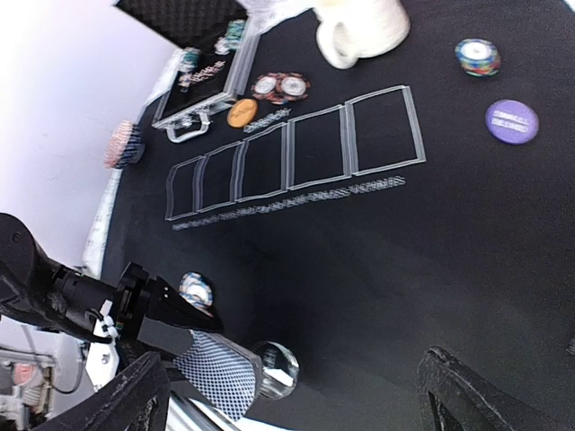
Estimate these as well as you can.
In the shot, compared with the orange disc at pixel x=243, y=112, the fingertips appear lower.
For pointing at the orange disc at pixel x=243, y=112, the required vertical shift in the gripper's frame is up.
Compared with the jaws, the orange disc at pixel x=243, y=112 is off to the left.
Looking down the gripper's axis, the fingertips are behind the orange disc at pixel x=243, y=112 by 39.3 centimeters.
